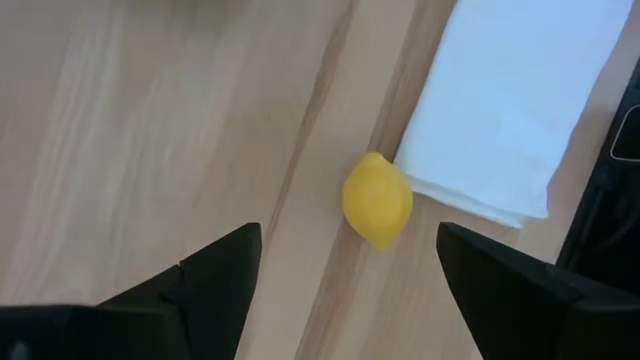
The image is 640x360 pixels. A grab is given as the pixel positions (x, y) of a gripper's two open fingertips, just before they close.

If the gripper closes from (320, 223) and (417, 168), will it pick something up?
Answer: Yes

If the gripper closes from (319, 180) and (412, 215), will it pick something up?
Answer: Yes

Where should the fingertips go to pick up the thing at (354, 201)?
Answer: [[326, 159], [409, 232]]

